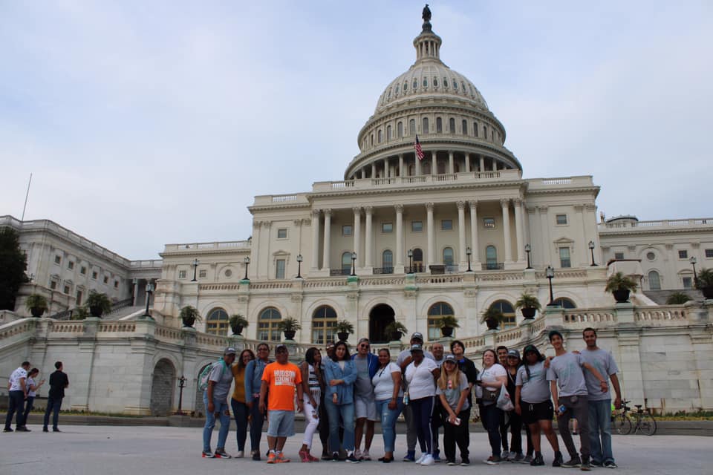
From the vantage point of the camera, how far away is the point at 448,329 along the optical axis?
36.2 m

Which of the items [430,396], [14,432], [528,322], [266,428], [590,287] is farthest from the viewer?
[590,287]

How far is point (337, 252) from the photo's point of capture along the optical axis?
77.3m

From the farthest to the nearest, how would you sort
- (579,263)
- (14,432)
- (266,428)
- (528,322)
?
(579,263)
(528,322)
(266,428)
(14,432)

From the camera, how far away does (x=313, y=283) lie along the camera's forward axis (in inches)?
2051

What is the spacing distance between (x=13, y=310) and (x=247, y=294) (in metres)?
30.4

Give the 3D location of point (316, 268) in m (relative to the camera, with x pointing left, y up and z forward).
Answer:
(4.86, -3.70, 72.44)

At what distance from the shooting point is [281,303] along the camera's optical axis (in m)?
51.5

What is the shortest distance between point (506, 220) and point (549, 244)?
261 inches

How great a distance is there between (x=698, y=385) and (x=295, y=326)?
83.1 feet

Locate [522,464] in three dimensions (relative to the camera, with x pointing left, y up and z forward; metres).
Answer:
(-3.13, -4.28, 11.40)

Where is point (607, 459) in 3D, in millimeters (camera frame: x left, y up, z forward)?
(-4356, -3854, 10461)

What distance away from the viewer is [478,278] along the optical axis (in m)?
48.4

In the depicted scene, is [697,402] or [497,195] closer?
[697,402]

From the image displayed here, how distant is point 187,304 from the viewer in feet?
173

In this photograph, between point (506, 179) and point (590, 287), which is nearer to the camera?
point (590, 287)

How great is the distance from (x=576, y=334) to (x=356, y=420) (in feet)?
57.9

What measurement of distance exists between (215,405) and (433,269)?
53943 millimetres

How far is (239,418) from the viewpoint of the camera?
1250 centimetres

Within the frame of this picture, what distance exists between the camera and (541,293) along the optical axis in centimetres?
4688

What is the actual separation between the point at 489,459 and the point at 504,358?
2044mm

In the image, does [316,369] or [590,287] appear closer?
[316,369]

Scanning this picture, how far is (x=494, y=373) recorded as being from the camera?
11719mm
